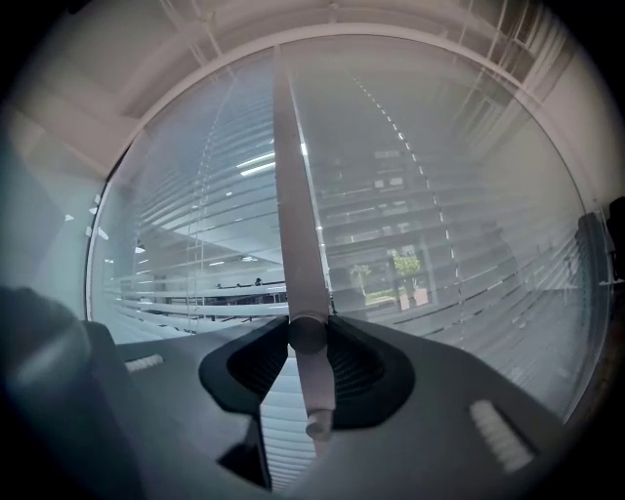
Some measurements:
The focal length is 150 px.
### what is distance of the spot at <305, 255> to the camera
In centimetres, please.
That's 11.3 cm.

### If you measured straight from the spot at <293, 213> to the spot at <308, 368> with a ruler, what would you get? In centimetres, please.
Straight line: 12.7 cm.

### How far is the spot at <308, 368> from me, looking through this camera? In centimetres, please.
It's 9.8 cm away.

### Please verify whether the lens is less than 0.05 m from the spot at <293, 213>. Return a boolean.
False

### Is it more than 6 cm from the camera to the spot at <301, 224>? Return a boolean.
True

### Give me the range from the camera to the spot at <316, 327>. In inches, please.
3.8 in from the camera.

